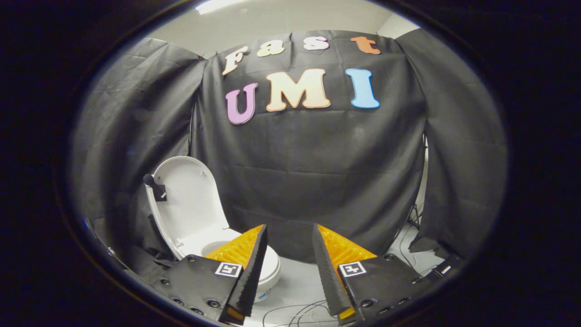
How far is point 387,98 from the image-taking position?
1.936 feet

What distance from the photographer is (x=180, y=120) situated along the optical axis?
0.760 m

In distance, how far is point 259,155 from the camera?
84.1cm

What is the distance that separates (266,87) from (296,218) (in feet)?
2.948

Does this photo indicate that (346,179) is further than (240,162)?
No

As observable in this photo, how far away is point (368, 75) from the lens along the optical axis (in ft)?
1.898

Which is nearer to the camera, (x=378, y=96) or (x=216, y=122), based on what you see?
(x=378, y=96)

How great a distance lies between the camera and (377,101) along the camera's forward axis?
0.606m

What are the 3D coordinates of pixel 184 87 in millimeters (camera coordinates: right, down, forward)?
(-846, -725, 737)

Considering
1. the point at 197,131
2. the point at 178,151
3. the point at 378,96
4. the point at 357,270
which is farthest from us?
the point at 197,131

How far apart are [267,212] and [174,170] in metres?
0.632

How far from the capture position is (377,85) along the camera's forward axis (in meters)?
0.586

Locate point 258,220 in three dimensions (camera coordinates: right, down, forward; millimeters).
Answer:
(-247, 400, 943)

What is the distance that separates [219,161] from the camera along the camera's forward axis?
37.42 inches

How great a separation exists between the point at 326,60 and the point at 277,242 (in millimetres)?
1374

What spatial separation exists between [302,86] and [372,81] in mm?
394

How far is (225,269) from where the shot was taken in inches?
2.46
